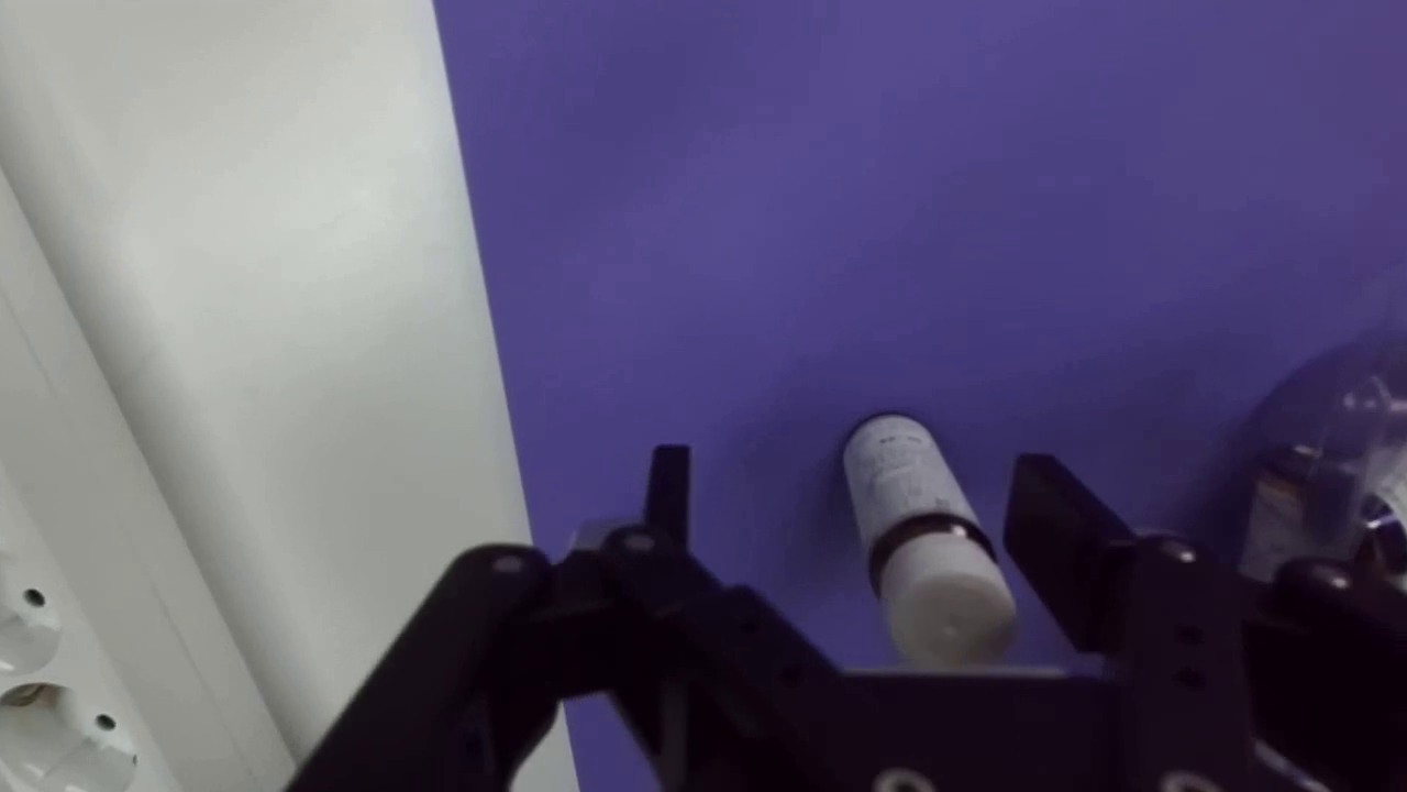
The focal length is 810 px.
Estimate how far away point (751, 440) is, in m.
0.214
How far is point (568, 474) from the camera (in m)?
0.220
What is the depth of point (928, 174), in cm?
18.9
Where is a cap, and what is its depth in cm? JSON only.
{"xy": [951, 612], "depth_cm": 13.6}
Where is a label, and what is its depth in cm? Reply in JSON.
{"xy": [905, 480], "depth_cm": 16.7}
